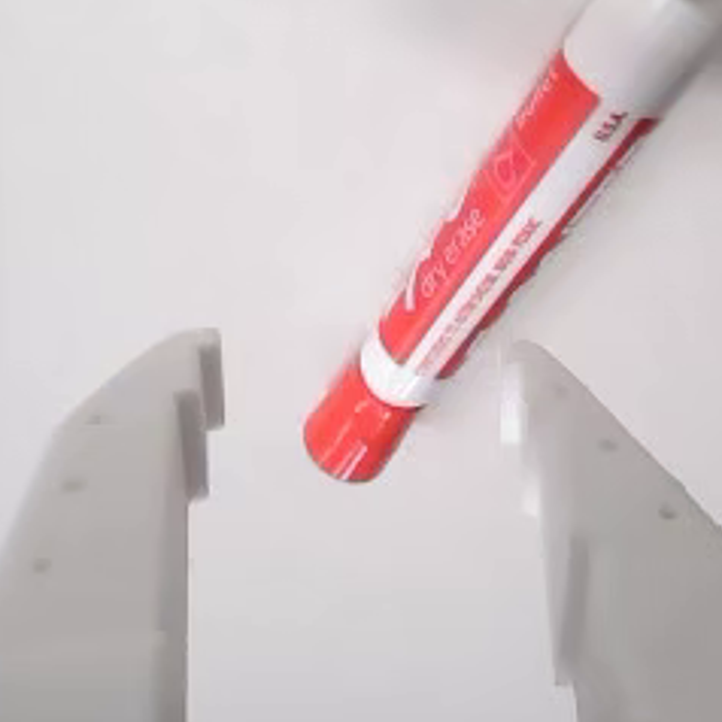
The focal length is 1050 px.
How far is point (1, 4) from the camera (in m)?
0.168
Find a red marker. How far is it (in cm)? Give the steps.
Location: (520, 207)
Edges: (471, 181), (555, 247)
Size in the image = √((555 − 471)² + (247 − 181)²) = 107 px
Physical size ≈ 1.7 cm
Depth = focal length × physical size ÷ size in the image = 1050 × 1.7 ÷ 107 = 16.7 cm
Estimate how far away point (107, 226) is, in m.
0.200
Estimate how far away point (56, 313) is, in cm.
21.9
